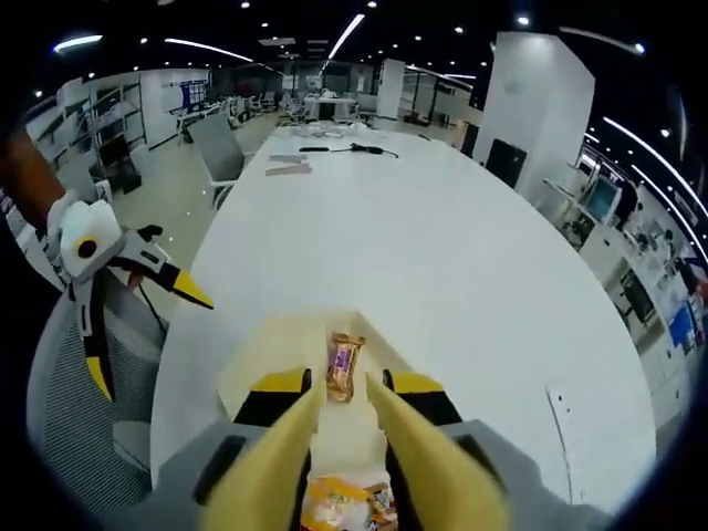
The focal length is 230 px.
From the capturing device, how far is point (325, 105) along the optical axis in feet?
13.765

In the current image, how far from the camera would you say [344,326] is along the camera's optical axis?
0.945 ft

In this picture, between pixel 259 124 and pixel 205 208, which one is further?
pixel 259 124

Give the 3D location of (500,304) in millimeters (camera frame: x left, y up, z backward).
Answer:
(-277, -67, -363)

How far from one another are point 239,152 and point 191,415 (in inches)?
61.31

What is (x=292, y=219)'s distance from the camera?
48.4cm

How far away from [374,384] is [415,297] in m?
0.281

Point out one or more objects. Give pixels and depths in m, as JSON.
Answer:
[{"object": "tray", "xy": [259, 354], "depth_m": 0.253}]

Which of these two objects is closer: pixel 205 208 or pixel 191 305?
pixel 191 305

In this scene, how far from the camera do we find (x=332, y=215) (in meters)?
0.507

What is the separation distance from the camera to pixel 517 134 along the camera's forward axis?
1.814m

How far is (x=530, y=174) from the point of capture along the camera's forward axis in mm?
1836

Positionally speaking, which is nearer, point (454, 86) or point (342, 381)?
point (342, 381)

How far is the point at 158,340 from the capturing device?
10.02 inches

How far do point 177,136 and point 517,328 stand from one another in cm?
706.0

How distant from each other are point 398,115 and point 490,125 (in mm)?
3822

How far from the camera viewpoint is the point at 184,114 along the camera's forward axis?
3.772 m

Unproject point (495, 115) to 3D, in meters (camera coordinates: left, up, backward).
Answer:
(-1.826, 1.929, -2.040)
